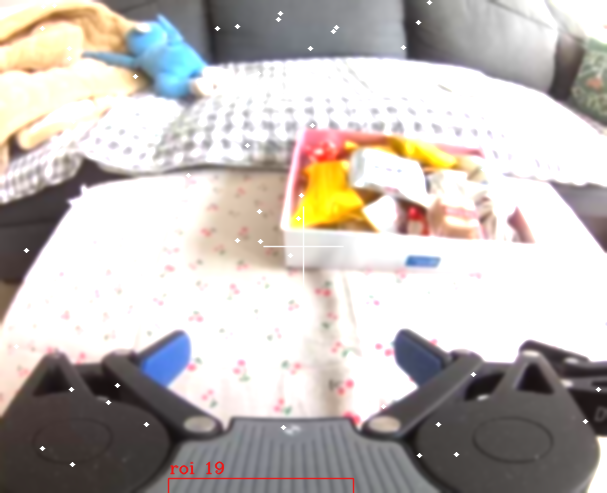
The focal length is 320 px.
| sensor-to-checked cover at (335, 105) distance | 45 centimetres |
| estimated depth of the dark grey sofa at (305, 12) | 69 centimetres |
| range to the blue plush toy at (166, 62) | 59 centimetres |
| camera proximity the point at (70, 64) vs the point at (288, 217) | The point at (288, 217) |
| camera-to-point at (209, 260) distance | 31 centimetres |
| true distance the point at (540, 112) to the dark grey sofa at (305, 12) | 65 centimetres |
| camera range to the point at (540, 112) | 48 centimetres |
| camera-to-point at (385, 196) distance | 29 centimetres |
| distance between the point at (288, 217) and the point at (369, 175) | 9 centimetres |
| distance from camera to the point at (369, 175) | 29 centimetres |
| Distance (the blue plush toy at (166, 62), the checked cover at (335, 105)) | 44 centimetres |
